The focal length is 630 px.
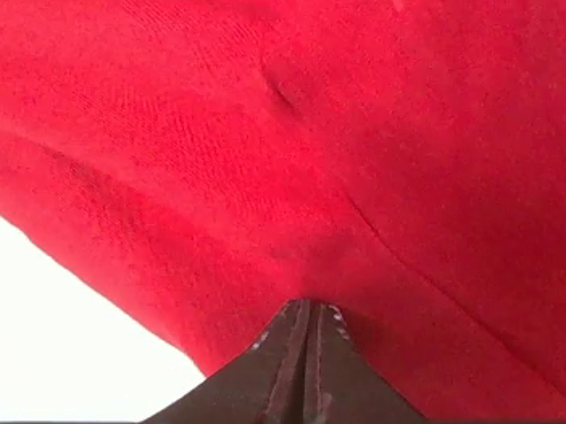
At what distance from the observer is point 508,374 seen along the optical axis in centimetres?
12.3

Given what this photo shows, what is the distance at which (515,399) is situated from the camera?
124mm

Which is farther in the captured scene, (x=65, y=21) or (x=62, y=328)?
(x=62, y=328)

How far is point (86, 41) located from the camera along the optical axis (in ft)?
0.470

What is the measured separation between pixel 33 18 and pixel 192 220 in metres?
0.058

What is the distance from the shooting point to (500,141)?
0.113 m

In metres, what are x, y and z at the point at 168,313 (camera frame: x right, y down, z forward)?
(-0.027, 0.024, 0.151)

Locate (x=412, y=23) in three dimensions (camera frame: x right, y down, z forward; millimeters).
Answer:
(23, -33, 113)

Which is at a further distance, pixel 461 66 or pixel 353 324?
pixel 353 324

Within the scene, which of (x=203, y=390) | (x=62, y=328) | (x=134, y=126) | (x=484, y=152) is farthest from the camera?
(x=62, y=328)

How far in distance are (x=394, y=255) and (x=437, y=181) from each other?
0.018m

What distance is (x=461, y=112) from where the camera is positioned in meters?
0.114

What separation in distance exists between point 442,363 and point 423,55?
62mm

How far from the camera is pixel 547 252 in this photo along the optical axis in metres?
0.117

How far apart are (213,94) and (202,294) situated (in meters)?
0.045

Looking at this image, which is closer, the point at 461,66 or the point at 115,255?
the point at 461,66

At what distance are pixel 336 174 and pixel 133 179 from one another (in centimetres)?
4.8

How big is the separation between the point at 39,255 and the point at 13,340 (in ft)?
0.125

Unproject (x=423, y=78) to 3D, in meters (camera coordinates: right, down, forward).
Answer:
(0.026, -0.024, 0.114)

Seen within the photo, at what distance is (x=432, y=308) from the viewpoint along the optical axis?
12.7cm

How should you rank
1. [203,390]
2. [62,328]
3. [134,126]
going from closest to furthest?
[203,390]
[134,126]
[62,328]

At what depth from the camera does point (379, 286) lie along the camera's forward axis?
13.0cm

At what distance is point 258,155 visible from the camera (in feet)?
0.435
